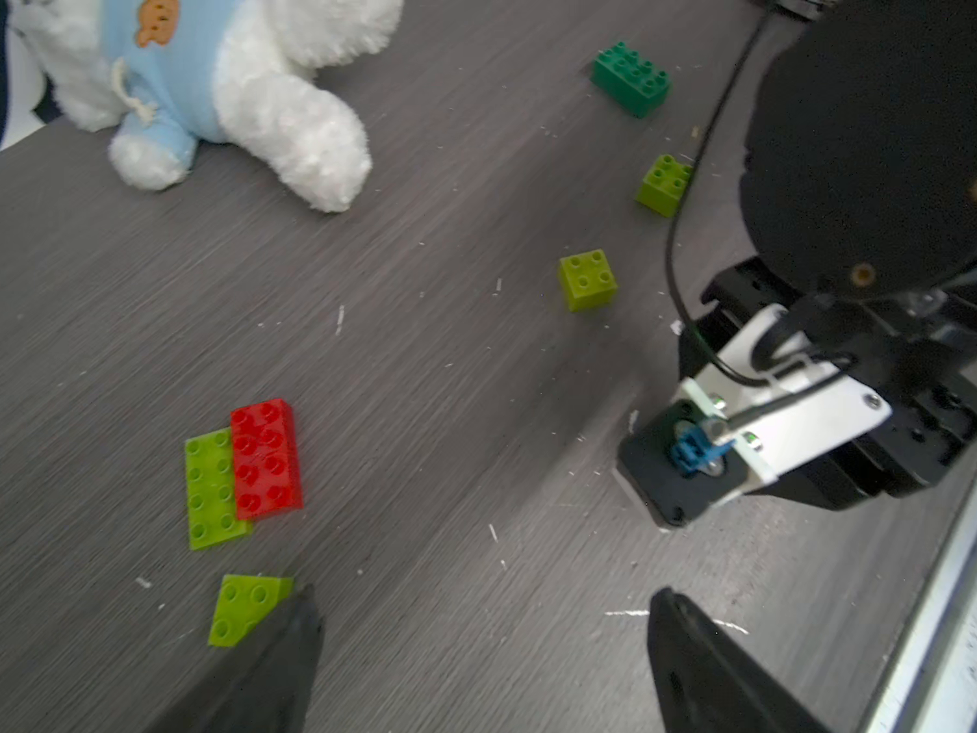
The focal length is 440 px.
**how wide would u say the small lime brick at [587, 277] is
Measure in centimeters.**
around 3.5 cm

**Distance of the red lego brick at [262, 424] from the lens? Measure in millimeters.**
around 265 mm

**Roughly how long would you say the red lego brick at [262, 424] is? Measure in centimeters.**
around 6.3 cm

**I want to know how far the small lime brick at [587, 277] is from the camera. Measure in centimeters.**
around 30.1 cm

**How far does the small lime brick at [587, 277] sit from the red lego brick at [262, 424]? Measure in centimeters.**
around 22.9 cm

